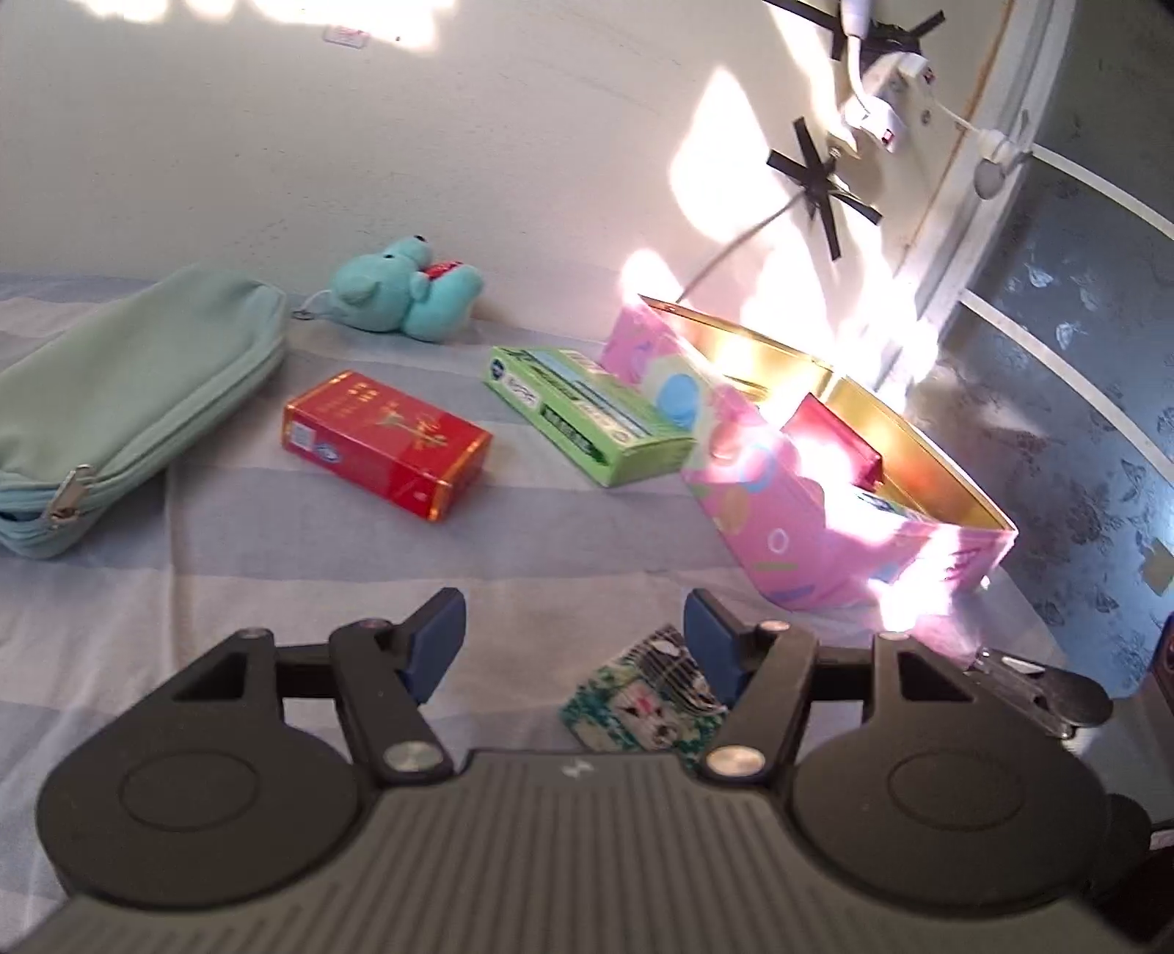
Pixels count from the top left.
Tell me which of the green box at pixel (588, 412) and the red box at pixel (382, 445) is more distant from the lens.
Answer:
Probably the green box.
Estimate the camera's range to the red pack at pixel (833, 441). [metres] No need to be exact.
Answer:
0.44 metres from the camera.
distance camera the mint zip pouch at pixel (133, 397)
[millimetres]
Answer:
It's 186 millimetres away.
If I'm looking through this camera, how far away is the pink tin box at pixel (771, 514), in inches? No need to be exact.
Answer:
It's roughly 11 inches from the lens.
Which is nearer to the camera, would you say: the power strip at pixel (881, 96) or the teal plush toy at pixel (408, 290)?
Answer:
The nearer one is the teal plush toy.
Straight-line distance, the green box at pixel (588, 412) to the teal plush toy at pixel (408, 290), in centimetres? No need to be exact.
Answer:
Best guess: 16 centimetres.
